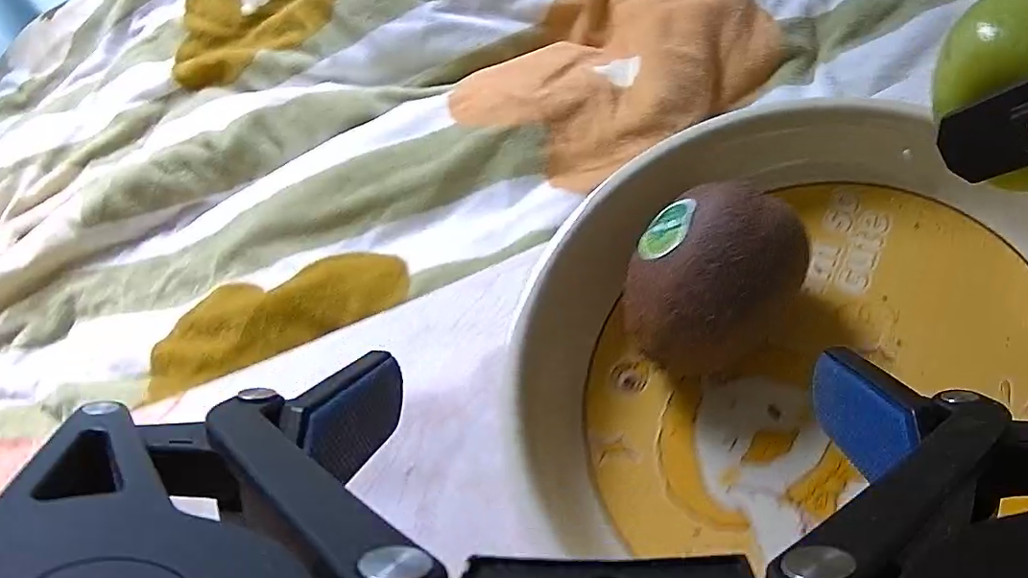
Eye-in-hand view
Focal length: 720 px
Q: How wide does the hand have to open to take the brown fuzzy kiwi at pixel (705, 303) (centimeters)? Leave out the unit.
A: 4.6
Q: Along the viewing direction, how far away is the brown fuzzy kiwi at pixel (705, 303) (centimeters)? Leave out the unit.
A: 20.2
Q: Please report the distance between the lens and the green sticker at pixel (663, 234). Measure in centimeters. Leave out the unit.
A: 21.4
